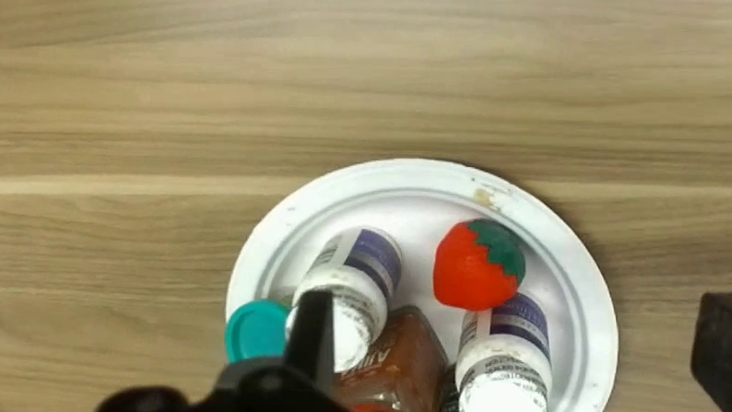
(1) what is distance of the round white plate seen at column 386, row 177 to the camera
(Unit: mm)
Solution: 360mm
(2) what is distance of the red strawberry seen at column 478, row 264 to the camera
(Unit: mm)
Solution: 337mm
(3) what is distance of the surface at column 349, row 44 to the camera
(Unit: mm)
Solution: 359mm
(4) what is distance of the surface at column 222, row 245 to the camera
(Unit: mm)
Solution: 416mm
(5) what is distance of the surface at column 124, row 124 to the camera
(Unit: mm)
Solution: 403mm
(6) what is distance of the surface at column 218, row 247 to the camera
(Unit: mm)
Solution: 417mm
